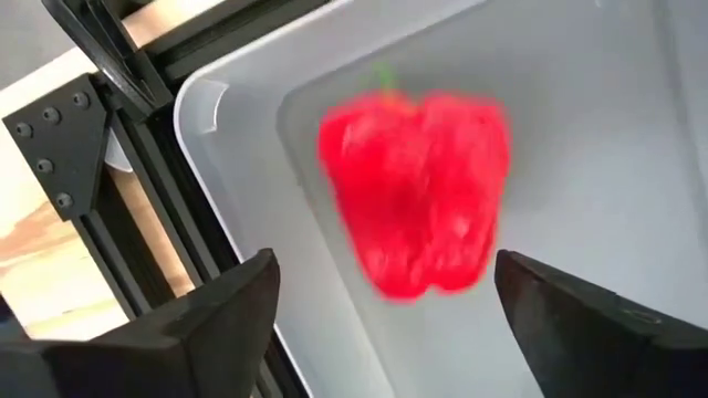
Prompt: width of the red pepper?
Response: 5.6 centimetres.

